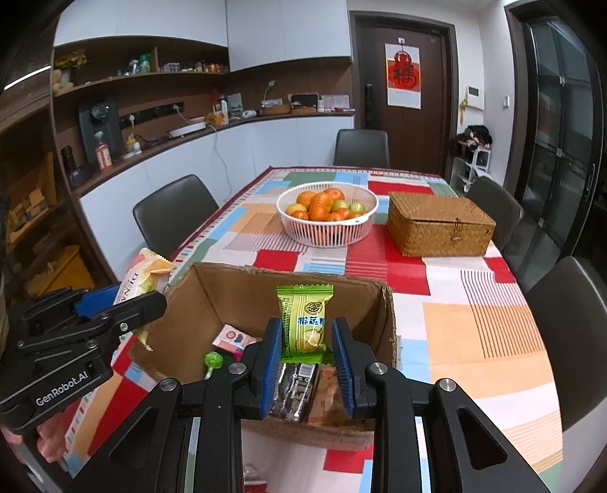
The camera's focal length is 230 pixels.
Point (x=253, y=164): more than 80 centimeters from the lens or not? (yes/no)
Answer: yes
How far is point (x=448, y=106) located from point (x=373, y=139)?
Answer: roughly 107 centimeters
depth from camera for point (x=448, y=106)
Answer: roughly 156 centimeters
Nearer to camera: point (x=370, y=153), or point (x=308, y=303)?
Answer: point (x=308, y=303)
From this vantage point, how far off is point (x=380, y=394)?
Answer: roughly 7 centimeters
